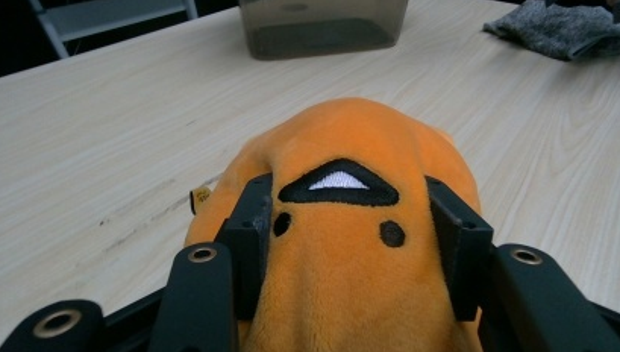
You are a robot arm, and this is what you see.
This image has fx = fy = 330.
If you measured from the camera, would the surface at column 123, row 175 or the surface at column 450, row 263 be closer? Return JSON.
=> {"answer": "surface at column 450, row 263"}
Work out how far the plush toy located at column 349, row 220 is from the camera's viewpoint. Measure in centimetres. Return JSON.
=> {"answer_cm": 8.1}
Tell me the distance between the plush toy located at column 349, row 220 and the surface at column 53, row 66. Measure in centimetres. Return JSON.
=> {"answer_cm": 49.1}
